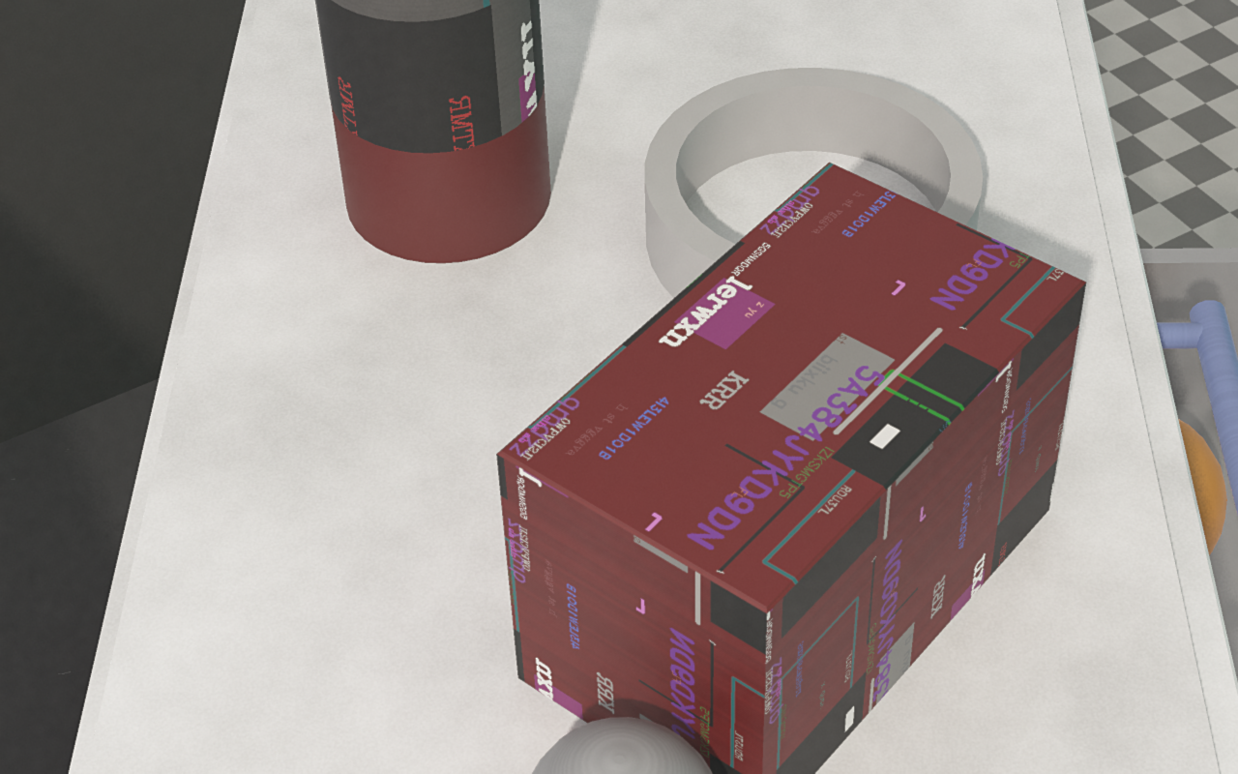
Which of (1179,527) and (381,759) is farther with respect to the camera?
(1179,527)

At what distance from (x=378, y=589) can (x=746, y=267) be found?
123mm

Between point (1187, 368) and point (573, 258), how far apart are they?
0.324m

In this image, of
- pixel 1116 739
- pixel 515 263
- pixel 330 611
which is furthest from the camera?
pixel 515 263

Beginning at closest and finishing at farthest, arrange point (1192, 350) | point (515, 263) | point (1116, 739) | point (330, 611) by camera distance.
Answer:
point (1116, 739)
point (330, 611)
point (515, 263)
point (1192, 350)

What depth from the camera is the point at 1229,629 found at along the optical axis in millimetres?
789

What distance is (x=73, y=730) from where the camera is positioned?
3.005ft

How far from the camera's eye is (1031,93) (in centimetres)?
67.8

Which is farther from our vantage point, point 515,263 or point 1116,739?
point 515,263

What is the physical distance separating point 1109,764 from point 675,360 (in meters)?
0.135

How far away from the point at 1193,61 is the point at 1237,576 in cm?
199.6

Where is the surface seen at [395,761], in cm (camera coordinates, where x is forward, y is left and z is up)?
(50.9, 5.1, -8.6)

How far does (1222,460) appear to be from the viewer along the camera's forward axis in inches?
33.35

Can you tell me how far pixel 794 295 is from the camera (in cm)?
50.1

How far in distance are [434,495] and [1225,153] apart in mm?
2155

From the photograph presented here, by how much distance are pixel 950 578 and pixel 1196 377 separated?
373 millimetres

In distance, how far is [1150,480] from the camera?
1.851 ft

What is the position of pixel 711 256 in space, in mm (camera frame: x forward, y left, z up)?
(593, -25, 35)

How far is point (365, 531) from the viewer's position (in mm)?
559

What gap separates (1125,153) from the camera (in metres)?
2.571

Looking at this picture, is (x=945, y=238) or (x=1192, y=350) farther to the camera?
(x=1192, y=350)

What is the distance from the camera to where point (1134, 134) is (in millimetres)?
2595

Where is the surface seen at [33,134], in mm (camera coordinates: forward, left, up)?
(1186, 312, 134)
